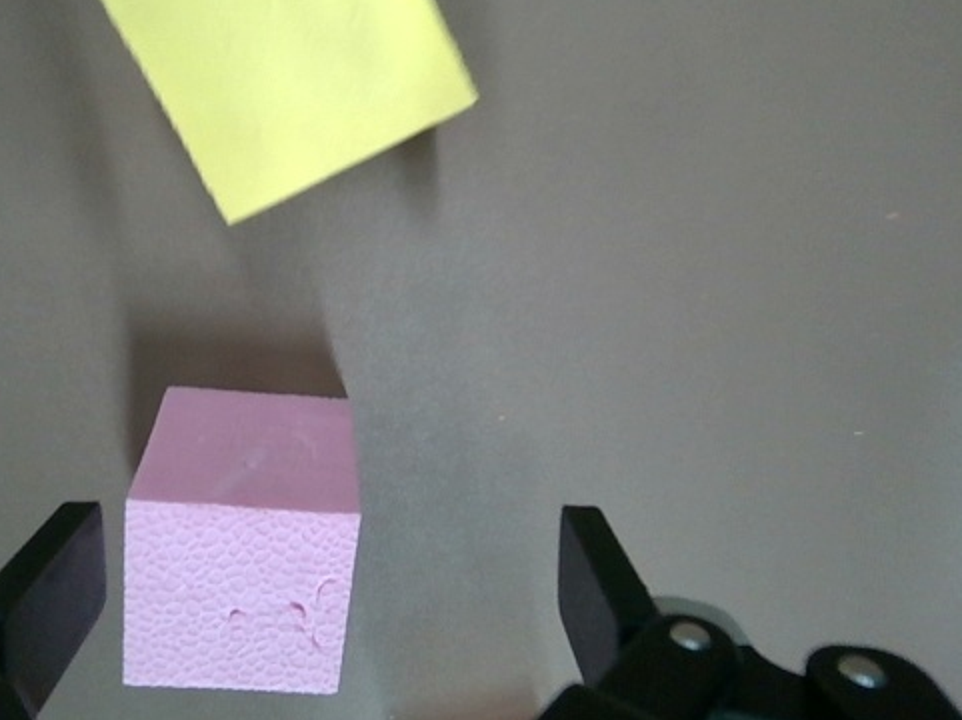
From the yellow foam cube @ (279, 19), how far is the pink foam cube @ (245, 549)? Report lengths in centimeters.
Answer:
13.2 cm
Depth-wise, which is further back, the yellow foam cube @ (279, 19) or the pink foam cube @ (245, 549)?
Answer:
the pink foam cube
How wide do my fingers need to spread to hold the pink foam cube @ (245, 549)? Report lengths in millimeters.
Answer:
59 mm
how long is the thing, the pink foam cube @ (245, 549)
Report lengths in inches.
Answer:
3.3 in
